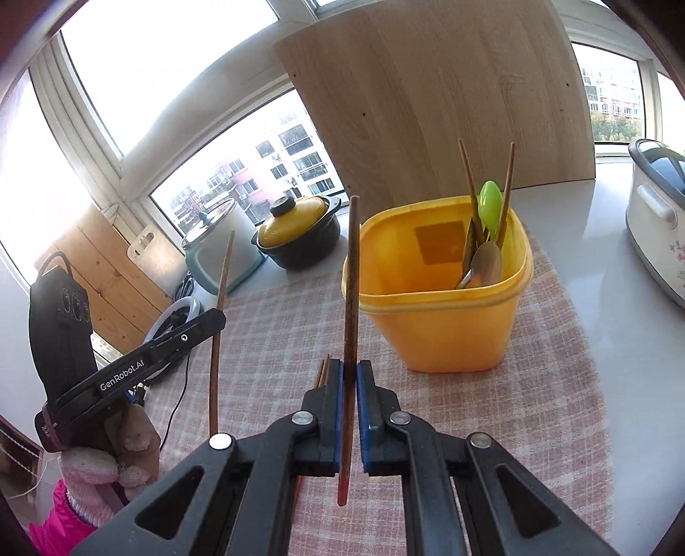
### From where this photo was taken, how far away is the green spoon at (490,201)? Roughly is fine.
18 centimeters

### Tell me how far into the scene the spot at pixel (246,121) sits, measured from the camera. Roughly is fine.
48 centimeters

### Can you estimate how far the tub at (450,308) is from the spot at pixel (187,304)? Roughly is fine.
64 centimeters

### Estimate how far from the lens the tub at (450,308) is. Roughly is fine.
15 centimeters

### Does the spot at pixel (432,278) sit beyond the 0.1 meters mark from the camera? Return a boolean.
true

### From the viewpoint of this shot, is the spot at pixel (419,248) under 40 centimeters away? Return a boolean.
true

